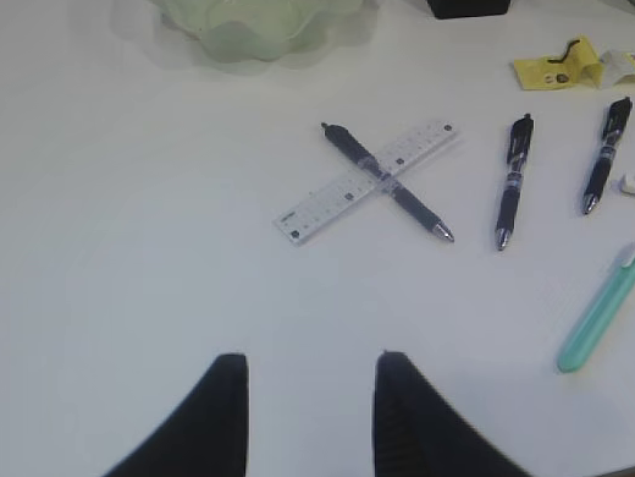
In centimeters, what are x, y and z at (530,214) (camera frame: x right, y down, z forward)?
(15.5, -1.7, 44.4)

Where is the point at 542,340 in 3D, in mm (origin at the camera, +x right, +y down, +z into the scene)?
(140, 64, 381)

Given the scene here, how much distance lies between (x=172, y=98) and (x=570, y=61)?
34.8cm

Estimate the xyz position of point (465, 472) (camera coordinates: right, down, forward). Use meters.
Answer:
(0.019, 0.030, 0.078)

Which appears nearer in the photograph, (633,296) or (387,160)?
(633,296)

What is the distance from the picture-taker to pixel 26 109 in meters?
0.49

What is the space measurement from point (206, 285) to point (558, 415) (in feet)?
0.74

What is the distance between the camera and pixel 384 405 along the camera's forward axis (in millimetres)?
106

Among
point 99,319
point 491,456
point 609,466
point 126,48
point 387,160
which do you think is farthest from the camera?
point 126,48

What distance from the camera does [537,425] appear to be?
13.70 inches

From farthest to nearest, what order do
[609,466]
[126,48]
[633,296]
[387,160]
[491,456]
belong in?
[126,48]
[387,160]
[633,296]
[609,466]
[491,456]

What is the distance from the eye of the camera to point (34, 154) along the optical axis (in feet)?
1.51

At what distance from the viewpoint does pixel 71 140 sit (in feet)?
1.55

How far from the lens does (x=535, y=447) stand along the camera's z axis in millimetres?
340

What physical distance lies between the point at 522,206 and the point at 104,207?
12.04 inches

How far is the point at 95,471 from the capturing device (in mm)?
321

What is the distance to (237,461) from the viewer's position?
10.5 cm

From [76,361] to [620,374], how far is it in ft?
1.07

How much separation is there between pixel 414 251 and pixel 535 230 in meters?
0.09

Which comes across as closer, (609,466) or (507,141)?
(609,466)

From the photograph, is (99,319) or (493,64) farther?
(493,64)

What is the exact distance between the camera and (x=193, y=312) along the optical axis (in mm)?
383

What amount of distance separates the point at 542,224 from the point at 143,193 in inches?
11.48
